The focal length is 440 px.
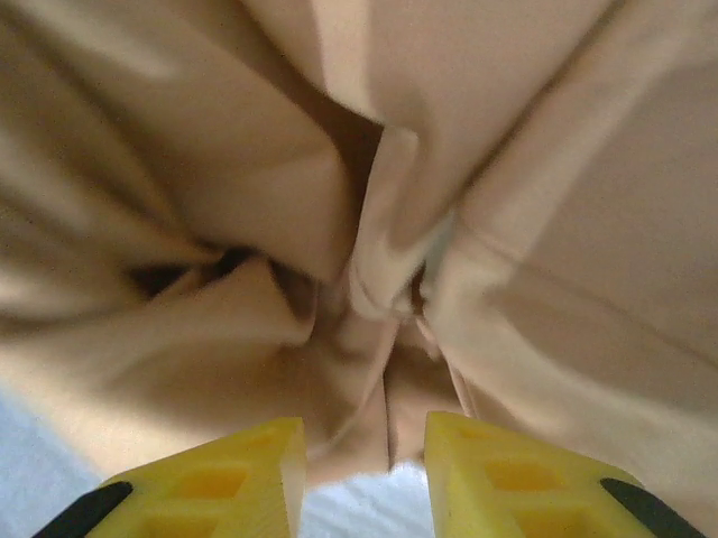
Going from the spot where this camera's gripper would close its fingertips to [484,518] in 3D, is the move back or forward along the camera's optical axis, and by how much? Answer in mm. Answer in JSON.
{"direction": "back", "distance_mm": 38}

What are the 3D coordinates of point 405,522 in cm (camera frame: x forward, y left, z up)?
(18.9, -2.0, -11.0)

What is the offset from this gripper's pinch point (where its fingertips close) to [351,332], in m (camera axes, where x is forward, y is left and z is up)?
(0.058, 0.004, 0.014)

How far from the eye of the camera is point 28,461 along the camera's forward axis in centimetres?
26.8

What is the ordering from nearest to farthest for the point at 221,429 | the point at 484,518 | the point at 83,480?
the point at 484,518, the point at 221,429, the point at 83,480

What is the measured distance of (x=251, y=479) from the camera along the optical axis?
0.066 m

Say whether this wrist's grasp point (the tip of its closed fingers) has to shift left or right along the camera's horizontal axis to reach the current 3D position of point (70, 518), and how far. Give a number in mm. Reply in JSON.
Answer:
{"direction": "left", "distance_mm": 39}

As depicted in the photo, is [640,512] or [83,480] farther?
[83,480]

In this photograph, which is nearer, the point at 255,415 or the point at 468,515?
the point at 468,515

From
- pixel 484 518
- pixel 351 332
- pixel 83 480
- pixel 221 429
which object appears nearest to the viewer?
pixel 484 518

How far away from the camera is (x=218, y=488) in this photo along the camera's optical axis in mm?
72

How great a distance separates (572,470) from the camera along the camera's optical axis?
0.066 metres

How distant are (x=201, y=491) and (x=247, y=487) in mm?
13

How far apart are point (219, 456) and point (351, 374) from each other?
0.080m

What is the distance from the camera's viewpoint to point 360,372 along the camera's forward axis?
0.493 ft

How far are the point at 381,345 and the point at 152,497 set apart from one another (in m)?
0.096

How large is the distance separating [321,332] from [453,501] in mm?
91

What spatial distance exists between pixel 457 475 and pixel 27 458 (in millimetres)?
311

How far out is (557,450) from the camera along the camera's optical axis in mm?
72

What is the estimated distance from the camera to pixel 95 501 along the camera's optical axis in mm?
60

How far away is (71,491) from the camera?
0.257 metres

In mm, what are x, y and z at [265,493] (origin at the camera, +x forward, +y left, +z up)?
(63, 14, -32)

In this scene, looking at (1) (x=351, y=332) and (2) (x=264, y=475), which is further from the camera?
(1) (x=351, y=332)

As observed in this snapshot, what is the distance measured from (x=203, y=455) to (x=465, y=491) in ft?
0.141

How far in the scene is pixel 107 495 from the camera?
0.202ft

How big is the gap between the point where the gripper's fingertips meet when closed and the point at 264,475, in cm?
3.1

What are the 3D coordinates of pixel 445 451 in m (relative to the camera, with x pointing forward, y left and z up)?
(0.075, -0.015, -0.031)
